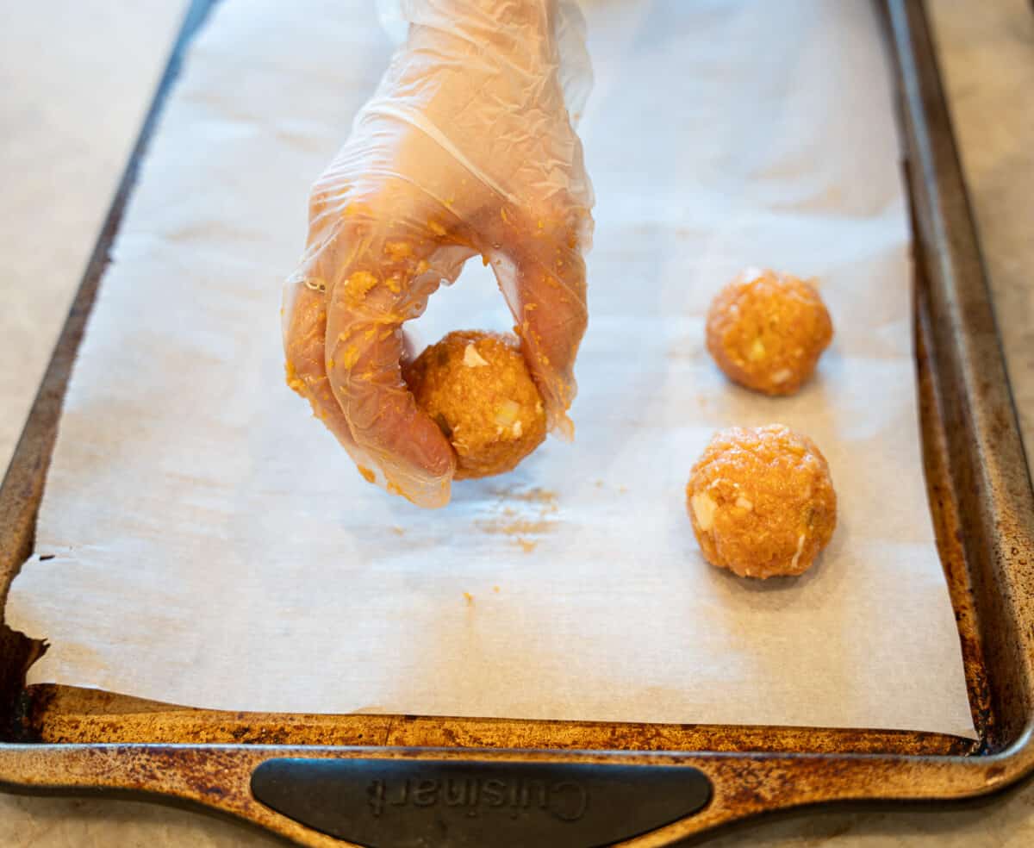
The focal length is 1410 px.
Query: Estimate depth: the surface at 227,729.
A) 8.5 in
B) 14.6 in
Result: B) 14.6 in
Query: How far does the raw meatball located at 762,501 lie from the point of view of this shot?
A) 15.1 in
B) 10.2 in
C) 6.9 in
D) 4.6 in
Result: A) 15.1 in
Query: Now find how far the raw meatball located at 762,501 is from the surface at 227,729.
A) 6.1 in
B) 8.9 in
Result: A) 6.1 in
